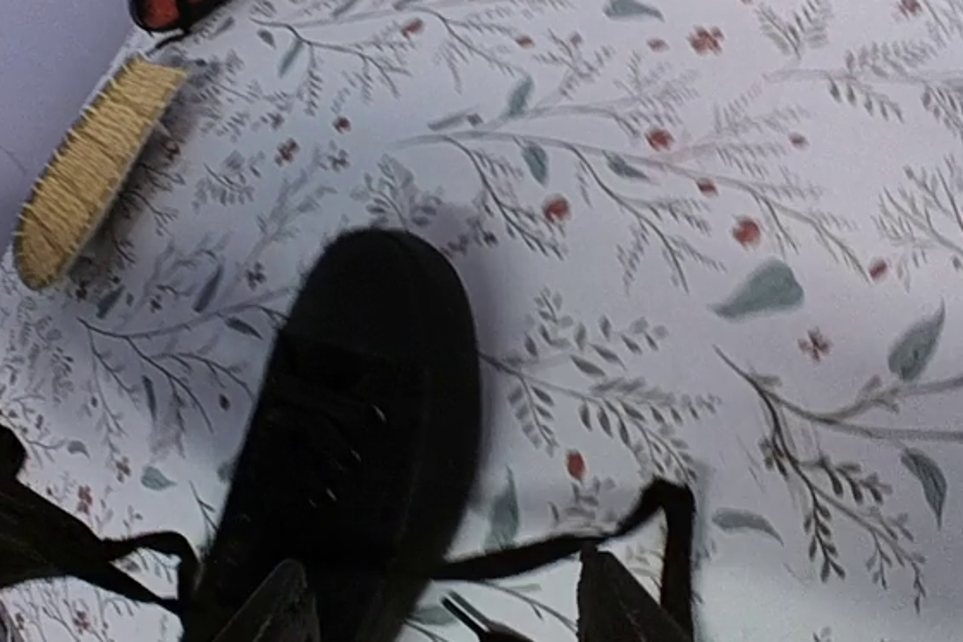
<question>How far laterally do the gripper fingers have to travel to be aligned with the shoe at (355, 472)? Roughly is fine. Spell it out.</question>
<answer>three centimetres left</answer>
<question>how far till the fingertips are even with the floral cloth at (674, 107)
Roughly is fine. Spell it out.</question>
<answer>eighteen centimetres</answer>
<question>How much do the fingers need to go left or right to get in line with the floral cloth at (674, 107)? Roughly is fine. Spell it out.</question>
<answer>ten centimetres right</answer>
